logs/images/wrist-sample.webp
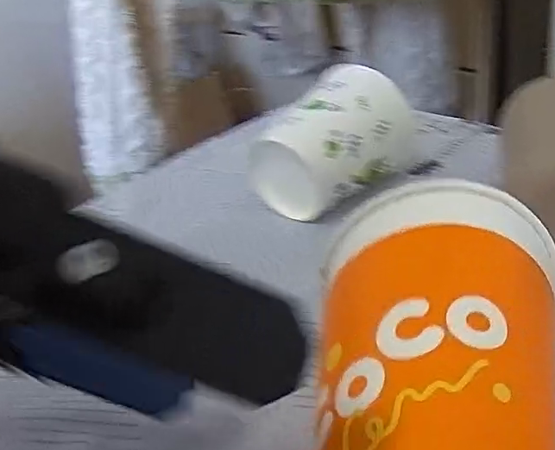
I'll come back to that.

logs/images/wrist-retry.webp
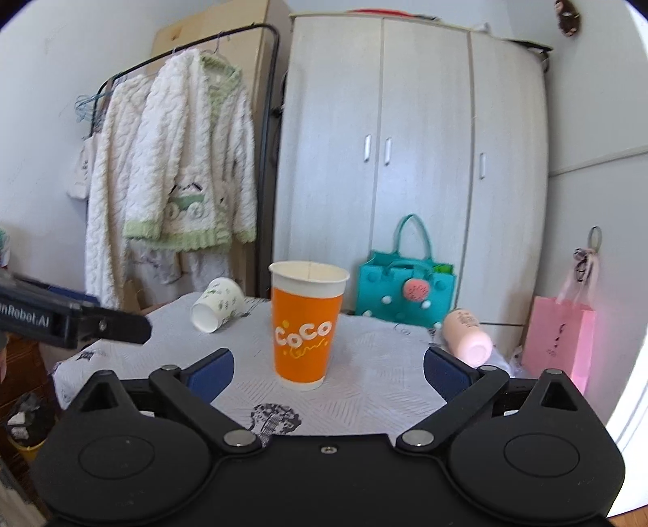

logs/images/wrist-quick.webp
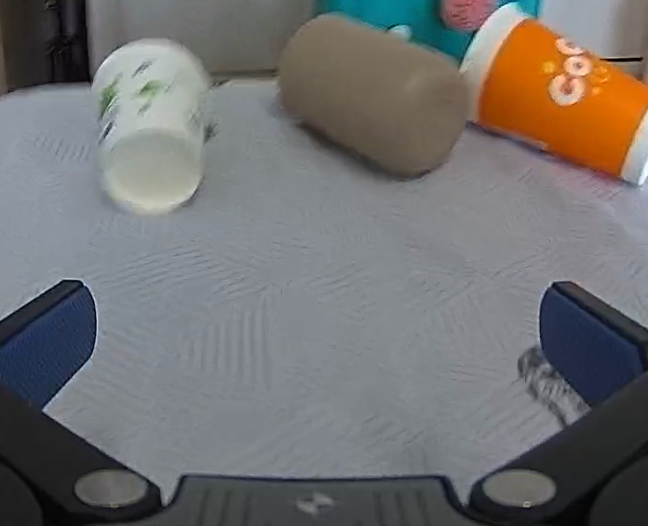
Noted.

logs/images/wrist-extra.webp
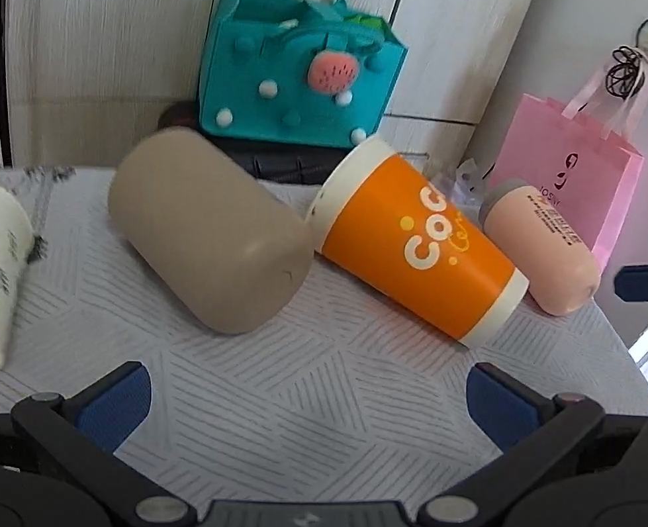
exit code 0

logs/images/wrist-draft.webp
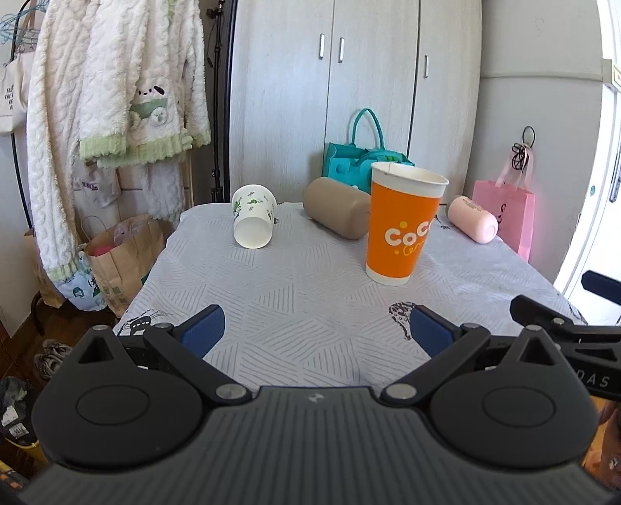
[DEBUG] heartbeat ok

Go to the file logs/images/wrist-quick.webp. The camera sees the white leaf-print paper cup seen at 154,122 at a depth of thirty-three centimetres.
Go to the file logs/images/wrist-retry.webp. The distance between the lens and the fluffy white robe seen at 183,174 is seventy-four centimetres.
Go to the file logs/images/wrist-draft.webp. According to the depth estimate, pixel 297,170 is one hundred five centimetres from the camera.
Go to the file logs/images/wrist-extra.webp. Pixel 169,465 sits twenty centimetres from the camera.
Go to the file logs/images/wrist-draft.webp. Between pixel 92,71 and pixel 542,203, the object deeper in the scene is pixel 542,203.
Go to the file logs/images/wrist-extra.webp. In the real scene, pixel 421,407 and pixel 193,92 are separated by seventy-five centimetres, point to point.
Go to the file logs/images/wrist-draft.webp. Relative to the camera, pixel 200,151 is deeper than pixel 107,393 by one hundred seven centimetres.
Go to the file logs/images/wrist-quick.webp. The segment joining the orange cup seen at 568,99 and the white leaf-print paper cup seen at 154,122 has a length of twenty-five centimetres.
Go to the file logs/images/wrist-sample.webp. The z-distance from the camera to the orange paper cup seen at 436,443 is eleven centimetres.
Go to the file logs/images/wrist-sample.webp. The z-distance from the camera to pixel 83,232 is nine centimetres.
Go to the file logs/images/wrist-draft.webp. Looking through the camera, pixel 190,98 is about eighty centimetres away.
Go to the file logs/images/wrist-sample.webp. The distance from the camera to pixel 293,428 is twenty-three centimetres.
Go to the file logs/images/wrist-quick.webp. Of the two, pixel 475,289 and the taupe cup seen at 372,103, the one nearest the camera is pixel 475,289.
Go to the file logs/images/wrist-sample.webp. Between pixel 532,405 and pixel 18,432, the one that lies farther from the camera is pixel 18,432.
